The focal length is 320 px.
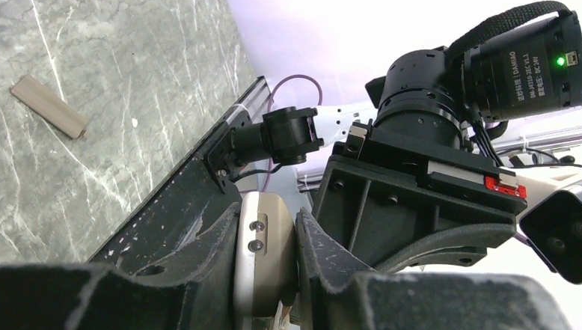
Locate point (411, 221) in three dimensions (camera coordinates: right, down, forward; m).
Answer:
(0.063, 0.030, 0.171)

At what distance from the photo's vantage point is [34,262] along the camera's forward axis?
0.765ft

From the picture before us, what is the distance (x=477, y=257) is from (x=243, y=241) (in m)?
0.149

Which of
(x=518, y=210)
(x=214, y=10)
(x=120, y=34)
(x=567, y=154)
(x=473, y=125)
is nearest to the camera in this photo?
(x=518, y=210)

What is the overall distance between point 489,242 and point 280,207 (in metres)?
0.121

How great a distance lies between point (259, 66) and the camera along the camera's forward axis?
30.27 inches

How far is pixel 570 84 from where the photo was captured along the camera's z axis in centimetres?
18.4

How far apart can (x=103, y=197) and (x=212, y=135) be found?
229mm

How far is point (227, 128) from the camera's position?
54.8 cm

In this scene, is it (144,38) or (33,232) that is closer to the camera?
(33,232)

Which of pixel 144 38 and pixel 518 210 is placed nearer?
pixel 518 210

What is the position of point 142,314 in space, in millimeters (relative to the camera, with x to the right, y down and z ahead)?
(-22, 23, 47)

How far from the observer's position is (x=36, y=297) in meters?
0.032

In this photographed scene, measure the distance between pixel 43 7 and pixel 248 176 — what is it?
37.7 cm

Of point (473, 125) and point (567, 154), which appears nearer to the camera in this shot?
point (473, 125)

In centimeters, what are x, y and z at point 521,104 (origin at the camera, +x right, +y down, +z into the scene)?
(14.0, -3.7, 19.8)

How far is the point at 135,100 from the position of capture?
0.365 meters

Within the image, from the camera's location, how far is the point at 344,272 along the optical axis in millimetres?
77

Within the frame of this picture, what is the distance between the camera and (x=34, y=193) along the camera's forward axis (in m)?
0.242

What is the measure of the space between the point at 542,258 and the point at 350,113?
0.339 m

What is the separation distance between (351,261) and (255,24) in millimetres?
726

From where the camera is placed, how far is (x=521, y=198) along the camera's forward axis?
15.9 cm

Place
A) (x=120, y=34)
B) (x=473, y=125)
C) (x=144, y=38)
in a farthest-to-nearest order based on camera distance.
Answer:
(x=144, y=38), (x=120, y=34), (x=473, y=125)
